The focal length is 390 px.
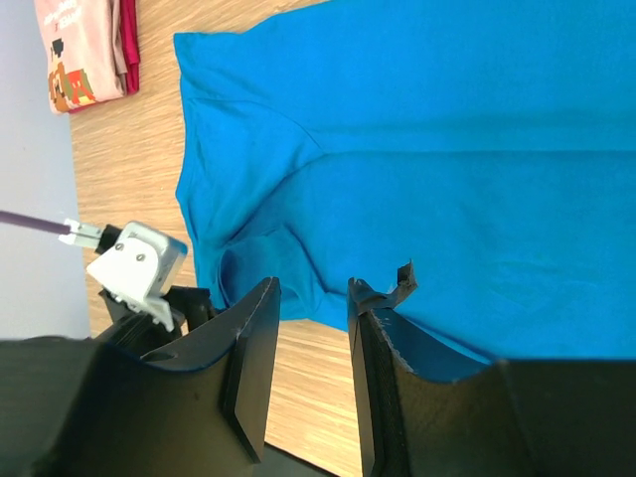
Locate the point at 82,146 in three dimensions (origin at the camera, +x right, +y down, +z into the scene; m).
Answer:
(-0.402, -0.155, 0.655)

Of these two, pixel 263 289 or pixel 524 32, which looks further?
pixel 524 32

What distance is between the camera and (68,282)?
0.729 m

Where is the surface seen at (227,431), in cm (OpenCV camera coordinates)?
(-1.7, 3.5, 7.0)

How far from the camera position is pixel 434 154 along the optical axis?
0.286 meters

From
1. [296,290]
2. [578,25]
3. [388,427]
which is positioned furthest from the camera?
[296,290]

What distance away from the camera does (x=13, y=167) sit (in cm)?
65.7

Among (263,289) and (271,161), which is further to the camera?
(271,161)

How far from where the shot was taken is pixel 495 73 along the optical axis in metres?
0.254

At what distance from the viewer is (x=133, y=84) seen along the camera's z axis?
0.523 metres

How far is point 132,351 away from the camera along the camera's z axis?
0.264 meters

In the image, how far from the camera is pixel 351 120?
1.057ft

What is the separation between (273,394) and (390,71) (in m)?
0.341

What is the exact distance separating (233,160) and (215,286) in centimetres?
14.1

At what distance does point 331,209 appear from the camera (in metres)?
0.349

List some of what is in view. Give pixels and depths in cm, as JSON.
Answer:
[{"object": "pink shirt", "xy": [80, 51], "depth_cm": 53.7}, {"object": "blue shirt", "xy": [447, 169], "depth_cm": 28.2}]

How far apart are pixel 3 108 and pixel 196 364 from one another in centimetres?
81.0

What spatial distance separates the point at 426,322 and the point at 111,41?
0.510m
